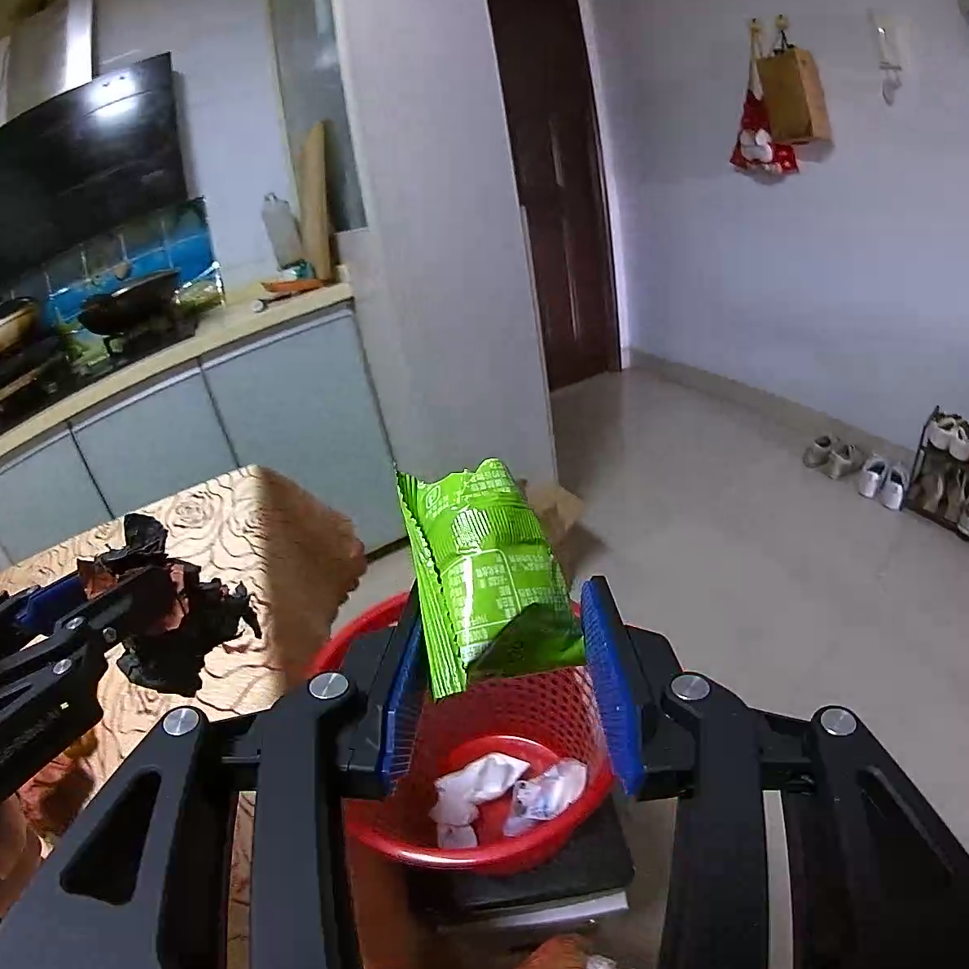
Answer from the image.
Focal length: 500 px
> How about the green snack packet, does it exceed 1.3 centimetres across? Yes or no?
yes
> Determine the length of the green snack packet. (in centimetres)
5
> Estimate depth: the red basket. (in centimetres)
39
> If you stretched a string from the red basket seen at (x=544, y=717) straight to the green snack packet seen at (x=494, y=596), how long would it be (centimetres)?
34
